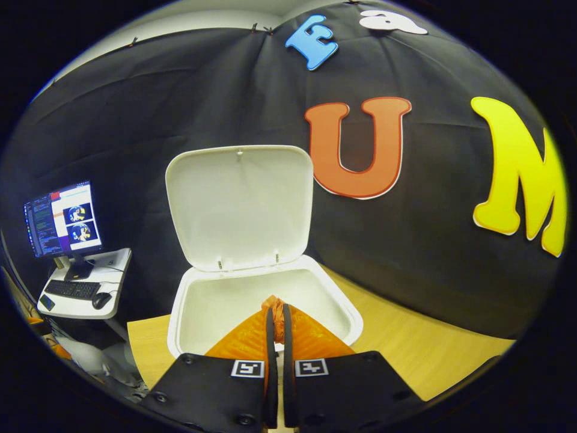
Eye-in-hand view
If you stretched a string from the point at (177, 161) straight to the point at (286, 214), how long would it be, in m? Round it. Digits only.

0.16

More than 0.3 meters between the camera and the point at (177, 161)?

no

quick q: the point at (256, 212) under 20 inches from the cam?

yes

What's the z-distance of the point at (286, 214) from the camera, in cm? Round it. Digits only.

26

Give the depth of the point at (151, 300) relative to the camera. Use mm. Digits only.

765

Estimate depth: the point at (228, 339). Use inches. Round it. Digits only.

3

